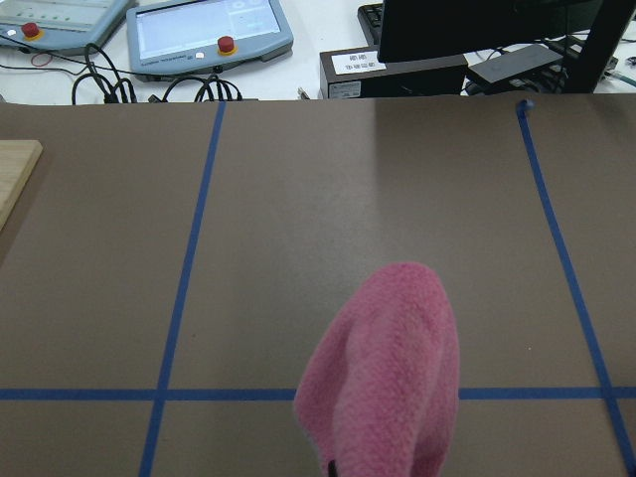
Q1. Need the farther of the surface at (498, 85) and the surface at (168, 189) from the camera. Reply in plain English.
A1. Farther: the surface at (498, 85)

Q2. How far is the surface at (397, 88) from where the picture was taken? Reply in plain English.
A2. I'd estimate 71.4 cm.

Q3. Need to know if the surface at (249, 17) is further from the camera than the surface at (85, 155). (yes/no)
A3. Yes.

